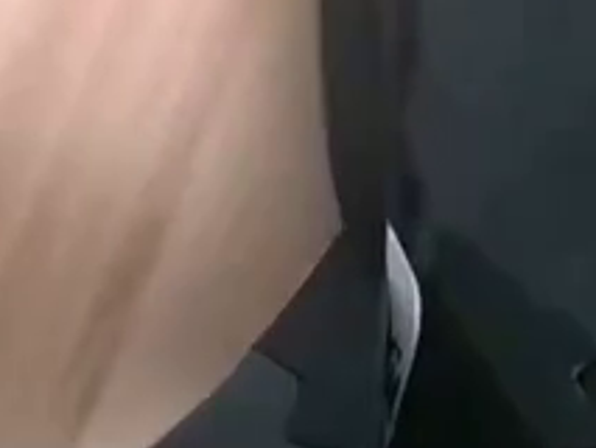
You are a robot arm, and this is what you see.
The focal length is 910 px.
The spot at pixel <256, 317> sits 10.5 centimetres from the camera.
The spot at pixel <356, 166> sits 11.2 centimetres from the camera.
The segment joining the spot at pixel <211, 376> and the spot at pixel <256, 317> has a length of 0.8 centimetres.
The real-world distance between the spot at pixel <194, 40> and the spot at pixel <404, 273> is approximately 3.4 centimetres.
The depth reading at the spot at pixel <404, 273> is 9.0 centimetres.
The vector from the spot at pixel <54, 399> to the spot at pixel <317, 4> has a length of 5.3 centimetres.
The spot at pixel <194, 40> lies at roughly 9.8 centimetres from the camera.
